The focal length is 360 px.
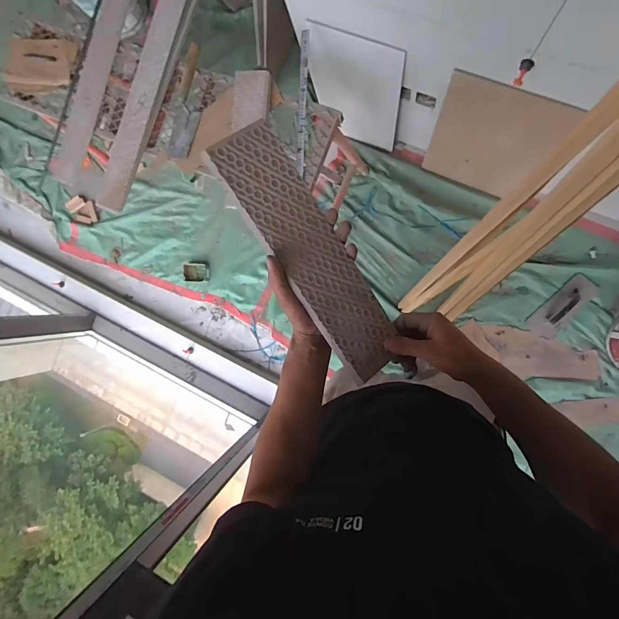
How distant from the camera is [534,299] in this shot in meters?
1.56

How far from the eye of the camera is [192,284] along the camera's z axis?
6.082 feet

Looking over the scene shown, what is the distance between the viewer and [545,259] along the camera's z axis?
154.8cm

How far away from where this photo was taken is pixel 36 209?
2.04 m

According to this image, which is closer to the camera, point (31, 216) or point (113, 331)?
point (113, 331)

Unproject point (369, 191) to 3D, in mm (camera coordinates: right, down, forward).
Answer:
(276, -539, 1662)

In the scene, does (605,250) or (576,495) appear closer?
(576,495)

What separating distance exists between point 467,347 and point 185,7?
4.296ft

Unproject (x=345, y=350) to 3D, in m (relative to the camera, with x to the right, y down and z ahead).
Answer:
(0.054, 0.061, 0.542)

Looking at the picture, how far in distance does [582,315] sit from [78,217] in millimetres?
2525

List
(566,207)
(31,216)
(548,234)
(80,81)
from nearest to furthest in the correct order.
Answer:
(566,207) → (548,234) → (80,81) → (31,216)

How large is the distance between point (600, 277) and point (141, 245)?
7.097 ft

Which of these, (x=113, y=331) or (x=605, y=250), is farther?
(x=113, y=331)

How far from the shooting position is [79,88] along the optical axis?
1.28 metres

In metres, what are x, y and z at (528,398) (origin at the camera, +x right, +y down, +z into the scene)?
(0.302, 0.123, 0.502)

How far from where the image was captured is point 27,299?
1.95 metres

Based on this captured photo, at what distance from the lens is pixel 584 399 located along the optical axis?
155.2 cm

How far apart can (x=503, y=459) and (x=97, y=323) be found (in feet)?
6.12

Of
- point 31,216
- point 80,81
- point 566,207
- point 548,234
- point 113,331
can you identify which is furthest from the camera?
point 31,216

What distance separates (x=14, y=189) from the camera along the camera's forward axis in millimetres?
2107

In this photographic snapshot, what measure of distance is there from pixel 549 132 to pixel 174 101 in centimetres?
115.6

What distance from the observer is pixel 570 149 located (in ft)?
1.83

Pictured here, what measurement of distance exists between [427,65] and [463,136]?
0.34 m
